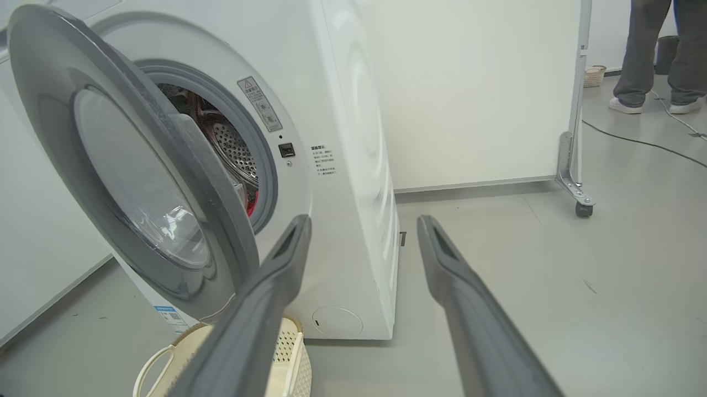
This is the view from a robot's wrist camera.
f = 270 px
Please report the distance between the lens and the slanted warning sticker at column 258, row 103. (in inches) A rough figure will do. 15
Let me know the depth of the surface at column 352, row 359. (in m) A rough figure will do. 0.58
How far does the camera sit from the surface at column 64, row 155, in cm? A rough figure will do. 43
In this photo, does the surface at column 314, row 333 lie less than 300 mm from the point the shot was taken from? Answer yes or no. No
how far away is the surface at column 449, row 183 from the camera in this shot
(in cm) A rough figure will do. 99
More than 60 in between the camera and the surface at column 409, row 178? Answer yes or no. No
